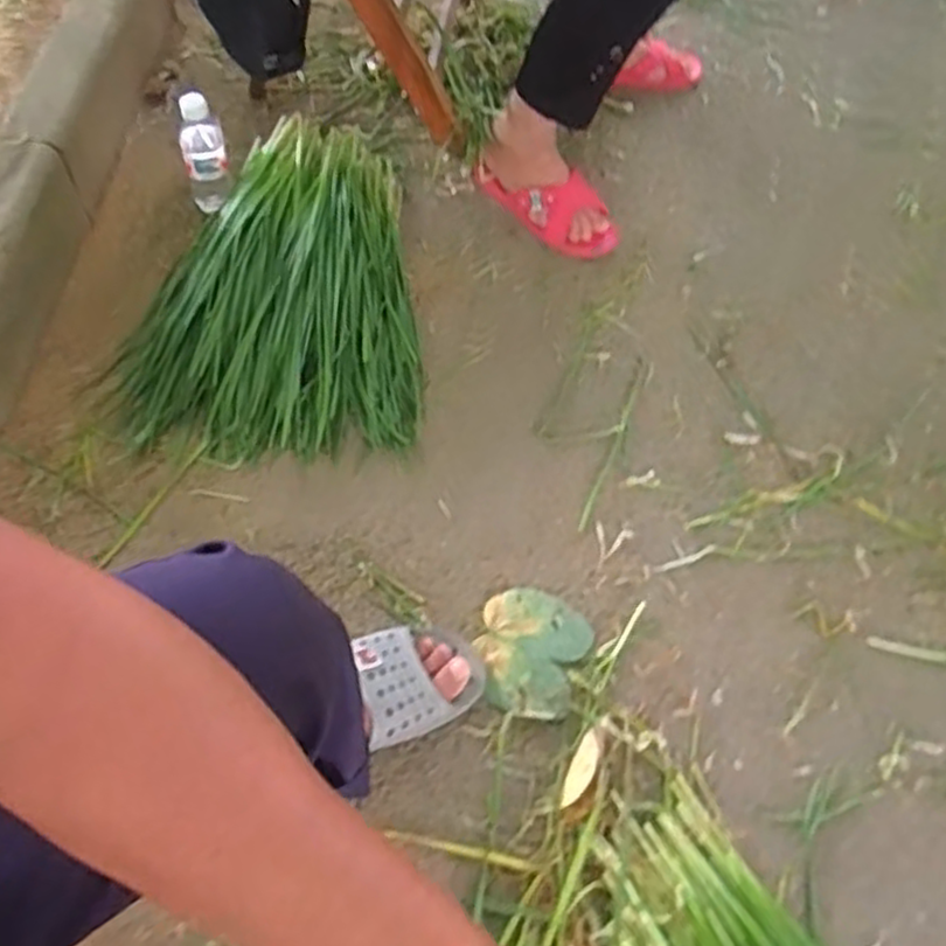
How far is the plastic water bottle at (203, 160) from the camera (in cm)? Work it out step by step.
Opposite edges: (188, 90), (218, 211)
Actual size ≈ 16.5 cm
Apparent size = √((218 − 188)² + (211 − 90)²) = 125 px
Focal length ≈ 820 px
Depth = focal length × actual size / apparent size = 820 × 16.5 / 125 = 108.2 cm
